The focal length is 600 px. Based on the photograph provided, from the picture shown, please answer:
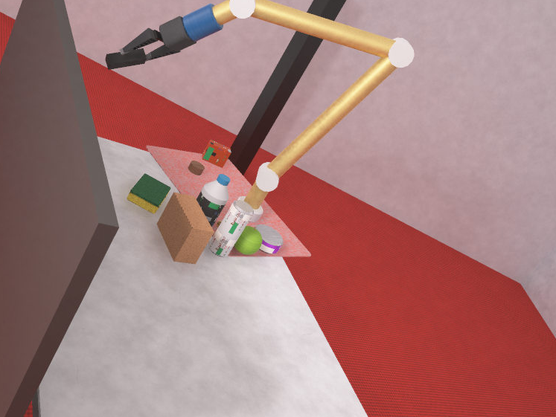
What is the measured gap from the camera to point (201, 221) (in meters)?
1.290

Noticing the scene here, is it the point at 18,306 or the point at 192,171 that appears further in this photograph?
the point at 192,171

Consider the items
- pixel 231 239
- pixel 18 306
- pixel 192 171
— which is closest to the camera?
pixel 18 306

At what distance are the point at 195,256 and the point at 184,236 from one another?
60mm

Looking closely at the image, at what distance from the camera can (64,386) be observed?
878 mm

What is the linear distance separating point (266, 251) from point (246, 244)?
10.7cm

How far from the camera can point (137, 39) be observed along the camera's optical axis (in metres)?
1.402

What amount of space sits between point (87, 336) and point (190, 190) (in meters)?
0.663

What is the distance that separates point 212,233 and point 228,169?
22.67 inches

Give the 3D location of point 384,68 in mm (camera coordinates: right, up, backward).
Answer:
(253, 333, -1433)

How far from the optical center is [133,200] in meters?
1.389

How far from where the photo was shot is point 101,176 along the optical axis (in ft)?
2.049

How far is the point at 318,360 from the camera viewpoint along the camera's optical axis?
1.265m

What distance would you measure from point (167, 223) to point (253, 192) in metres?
0.327

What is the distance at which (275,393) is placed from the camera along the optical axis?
1.106 m

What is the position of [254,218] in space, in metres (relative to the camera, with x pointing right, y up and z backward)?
(-0.062, -0.026, -1.611)

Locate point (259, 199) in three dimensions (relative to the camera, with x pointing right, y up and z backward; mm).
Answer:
(-50, 24, -1598)

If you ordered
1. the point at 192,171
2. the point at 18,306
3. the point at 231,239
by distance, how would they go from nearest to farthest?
1. the point at 18,306
2. the point at 231,239
3. the point at 192,171

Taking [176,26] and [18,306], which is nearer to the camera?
[18,306]

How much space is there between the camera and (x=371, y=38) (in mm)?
1406

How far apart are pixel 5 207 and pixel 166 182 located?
0.639 meters

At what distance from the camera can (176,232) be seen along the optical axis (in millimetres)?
1296
